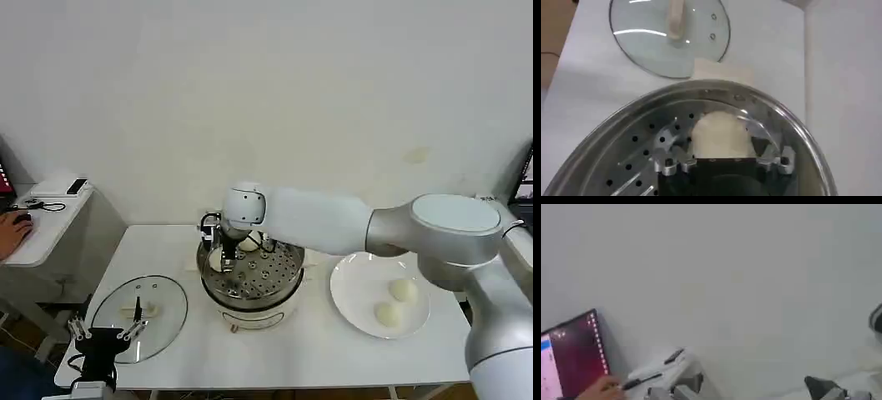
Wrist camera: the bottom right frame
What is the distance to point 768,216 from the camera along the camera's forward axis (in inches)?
25.83

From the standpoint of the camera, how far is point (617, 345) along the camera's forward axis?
872 mm

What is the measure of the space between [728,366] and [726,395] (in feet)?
0.33

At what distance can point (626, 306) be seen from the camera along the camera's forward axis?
835mm

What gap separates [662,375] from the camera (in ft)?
2.26

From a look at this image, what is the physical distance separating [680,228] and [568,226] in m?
0.36

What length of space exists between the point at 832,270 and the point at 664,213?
47.4 cm

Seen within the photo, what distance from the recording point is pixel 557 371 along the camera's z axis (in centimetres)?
90.3

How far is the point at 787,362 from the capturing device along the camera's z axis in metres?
0.71

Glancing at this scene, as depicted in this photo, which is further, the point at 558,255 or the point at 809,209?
the point at 558,255

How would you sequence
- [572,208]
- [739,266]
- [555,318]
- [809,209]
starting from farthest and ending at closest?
[555,318], [572,208], [739,266], [809,209]

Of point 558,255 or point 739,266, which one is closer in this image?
point 739,266

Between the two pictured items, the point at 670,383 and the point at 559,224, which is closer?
the point at 670,383

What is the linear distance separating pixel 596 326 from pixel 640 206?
0.39m

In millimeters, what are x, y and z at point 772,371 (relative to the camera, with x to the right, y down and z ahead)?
(176, 200, 730)

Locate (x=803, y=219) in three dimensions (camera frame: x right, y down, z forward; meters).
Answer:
(0.227, -0.204, 0.632)

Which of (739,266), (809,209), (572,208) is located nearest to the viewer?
(809,209)

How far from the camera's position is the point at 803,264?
650 millimetres

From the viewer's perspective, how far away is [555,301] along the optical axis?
0.92 meters

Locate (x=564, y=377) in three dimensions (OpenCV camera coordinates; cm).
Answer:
(-47.0, 24.6, 89.0)

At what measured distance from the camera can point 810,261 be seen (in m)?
0.64

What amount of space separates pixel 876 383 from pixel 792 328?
13.10 inches

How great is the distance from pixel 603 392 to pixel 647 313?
11.03 inches
